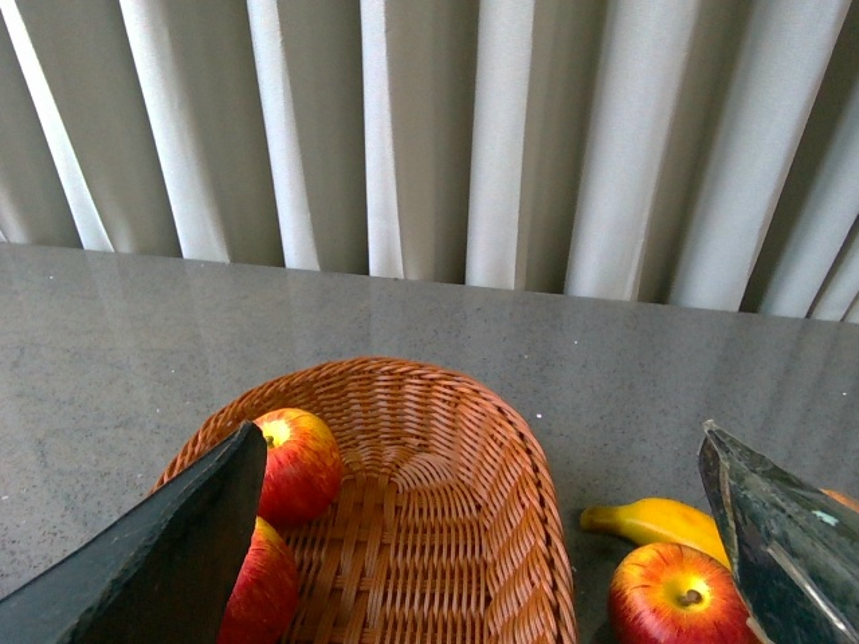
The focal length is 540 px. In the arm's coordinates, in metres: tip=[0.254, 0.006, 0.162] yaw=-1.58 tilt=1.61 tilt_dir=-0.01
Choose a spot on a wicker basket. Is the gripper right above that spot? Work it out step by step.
Wicker basket: at (436, 546)
Spot straight below the gripper: below the picture
Error right in the picture ≈ 0.003 m
Error up in the picture ≈ 0.154 m
Picture right, in the arm's axes = (cos(yaw), sin(yaw)) = (cos(-1.58), sin(-1.58)) = (-0.009, -1.000)
Picture up, in the arm's axes = (-sin(yaw), cos(yaw)) = (1.000, -0.009)
Move = error right × picture right + error up × picture up = 0.003 × (-0.009, -1.000) + 0.154 × (1.000, -0.009) = (0.154, -0.004) m
Target = tip + move = (0.254, 0.006) + (0.154, -0.004) = (0.408, 0.002) m
Distance to move = √(0.154² + (-0.004)²) = 0.154 m
Lined up (within 0.02 m)? 0.154 ≥ 0.02, so no
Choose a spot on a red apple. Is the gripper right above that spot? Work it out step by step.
Red apple: at (302, 479)
Spot straight below the gripper: below the picture
Error right in the picture ≈ -0.078 m
Error up in the picture ≈ 0.158 m
Picture right, in the arm's axes = (cos(yaw), sin(yaw)) = (cos(-1.58), sin(-1.58)) = (-0.009, -1.000)
Picture up, in the arm's axes = (-sin(yaw), cos(yaw)) = (1.000, -0.009)
Move = error right × picture right + error up × picture up = -0.078 × (-0.009, -1.000) + 0.158 × (1.000, -0.009) = (0.159, 0.077) m
Target = tip + move = (0.254, 0.006) + (0.159, 0.077) = (0.413, 0.083) m
Distance to move = √(0.159² + 0.077²) = 0.177 m
Lined up (within 0.02 m)? 0.177 ≥ 0.02, so no
